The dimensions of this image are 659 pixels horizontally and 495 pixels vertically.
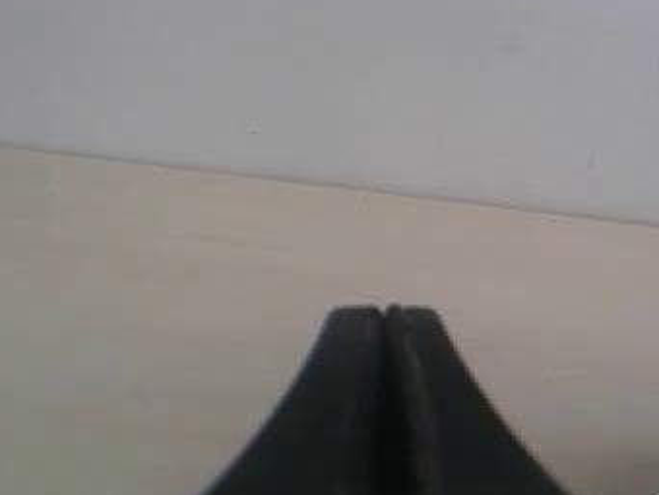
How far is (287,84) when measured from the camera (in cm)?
66.9

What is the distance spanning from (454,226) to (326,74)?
14.2 cm

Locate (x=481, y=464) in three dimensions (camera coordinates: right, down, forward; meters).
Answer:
(0.013, 0.018, 0.083)

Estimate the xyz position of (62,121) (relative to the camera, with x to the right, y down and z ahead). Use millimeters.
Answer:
(-190, -90, 688)

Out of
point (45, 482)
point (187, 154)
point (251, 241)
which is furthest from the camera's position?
point (187, 154)

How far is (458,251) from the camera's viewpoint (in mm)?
652

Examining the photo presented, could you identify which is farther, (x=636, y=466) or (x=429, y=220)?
(x=429, y=220)

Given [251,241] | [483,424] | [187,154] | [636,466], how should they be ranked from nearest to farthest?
[483,424] → [636,466] → [251,241] → [187,154]

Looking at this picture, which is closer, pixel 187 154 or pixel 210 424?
pixel 210 424

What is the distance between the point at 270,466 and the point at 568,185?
660mm

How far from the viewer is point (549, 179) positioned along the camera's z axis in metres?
0.711

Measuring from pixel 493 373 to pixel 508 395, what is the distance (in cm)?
1.9

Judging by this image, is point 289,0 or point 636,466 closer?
point 636,466

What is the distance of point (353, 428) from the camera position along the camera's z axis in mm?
89

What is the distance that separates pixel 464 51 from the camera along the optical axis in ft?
2.143

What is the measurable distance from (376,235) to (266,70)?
139 millimetres

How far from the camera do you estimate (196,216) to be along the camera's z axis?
64.8 cm

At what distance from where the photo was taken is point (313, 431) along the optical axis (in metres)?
0.088

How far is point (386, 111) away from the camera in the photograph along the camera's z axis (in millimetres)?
680

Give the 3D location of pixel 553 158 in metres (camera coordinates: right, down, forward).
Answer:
(0.167, -0.066, 0.701)

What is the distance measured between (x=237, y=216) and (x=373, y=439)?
1.860ft

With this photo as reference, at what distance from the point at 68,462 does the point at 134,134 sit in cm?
31.1

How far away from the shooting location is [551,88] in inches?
26.33
